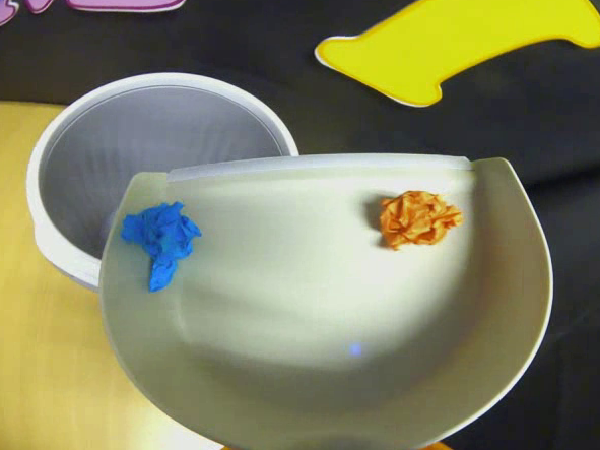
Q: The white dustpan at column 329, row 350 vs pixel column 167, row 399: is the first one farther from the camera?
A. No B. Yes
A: B
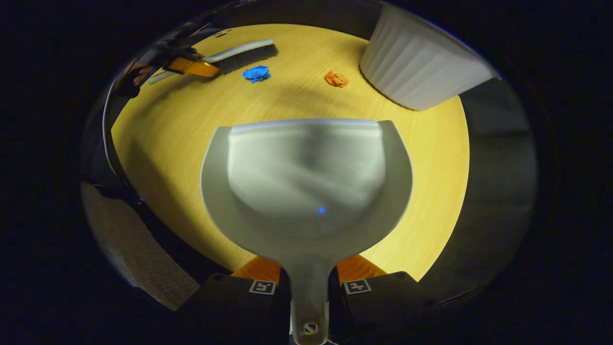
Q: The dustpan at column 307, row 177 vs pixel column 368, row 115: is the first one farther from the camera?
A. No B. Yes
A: A
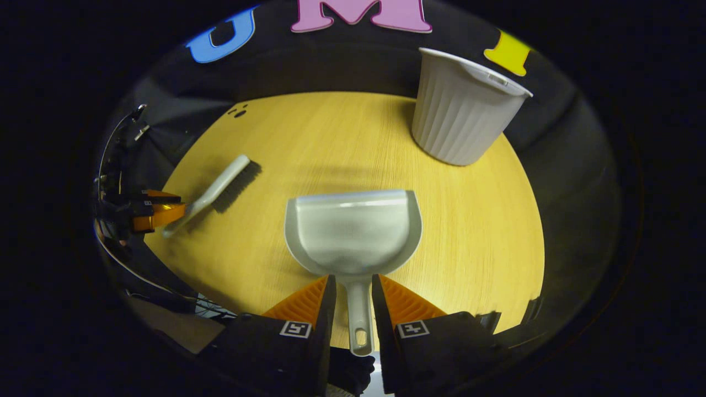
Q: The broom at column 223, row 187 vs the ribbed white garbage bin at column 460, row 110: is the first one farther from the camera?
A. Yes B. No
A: A
